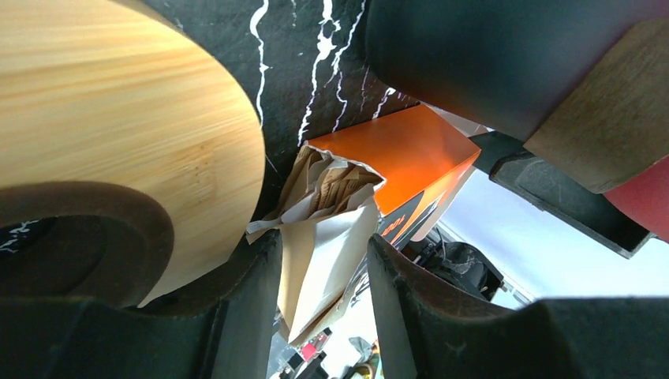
Prompt: What's the camera depth reading for the spot at pixel (x=338, y=49) (inches)? Round it.
Response: 5 in.

Prompt: What distance is the spot at pixel (x=248, y=156) from the camera at (inches)? Round it.
Response: 4 in.

Prompt: 5 in: is the spot at pixel (x=249, y=24) farther than that from the camera? Answer yes or no.
Response: No.

Prompt: Check if the spot at pixel (x=406, y=219) is closer to camera than the spot at pixel (x=320, y=118). Answer yes or no.
Response: No.

